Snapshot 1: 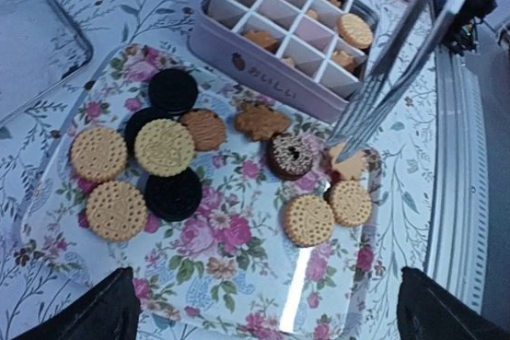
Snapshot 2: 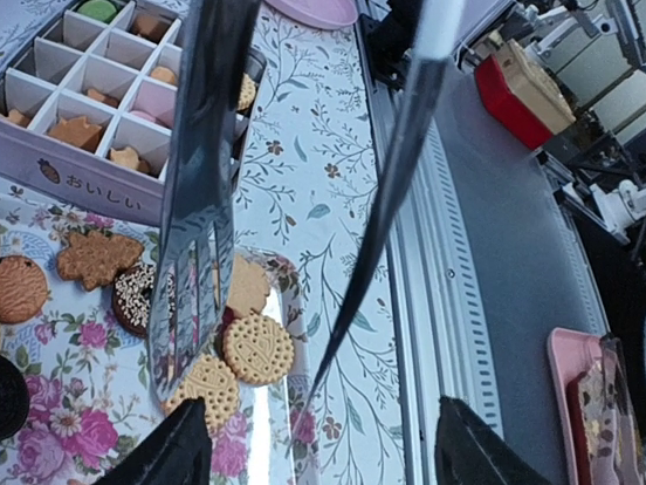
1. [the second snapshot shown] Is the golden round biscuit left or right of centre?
Left.
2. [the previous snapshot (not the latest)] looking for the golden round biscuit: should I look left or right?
Left.
